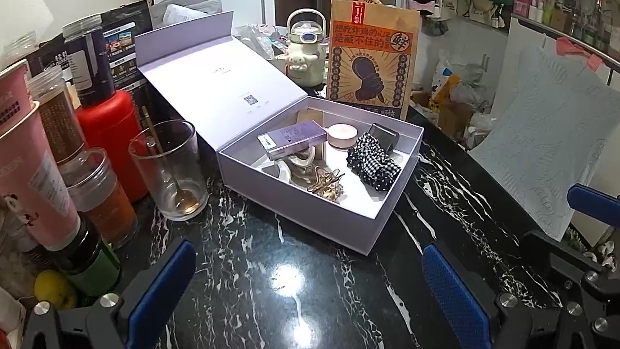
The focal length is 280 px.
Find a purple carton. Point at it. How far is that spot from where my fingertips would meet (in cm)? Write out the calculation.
Where the fingertips would meet: at (306, 233), depth ≈ 13.1 cm
Purple carton: at (292, 138), depth ≈ 38.1 cm
Ahead = object depth - fingertip depth = 38.1 - 13.1 = 25.0 cm
Right of the fingertips ≈ -1.9 cm
Down from the fingertips ≈ -6.6 cm
Straight-line distance = √(ahead² + right² + down²) = √(25.0² + (-1.9)² + (-6.6)²) = 25.9 cm
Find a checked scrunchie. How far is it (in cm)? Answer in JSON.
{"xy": [373, 163], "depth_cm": 35.3}
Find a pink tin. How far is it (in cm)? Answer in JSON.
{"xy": [342, 136], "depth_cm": 44.7}
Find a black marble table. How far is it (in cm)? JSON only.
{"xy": [290, 329], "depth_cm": 22.1}
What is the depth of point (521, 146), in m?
0.690
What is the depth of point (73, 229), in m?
0.197
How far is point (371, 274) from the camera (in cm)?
26.8
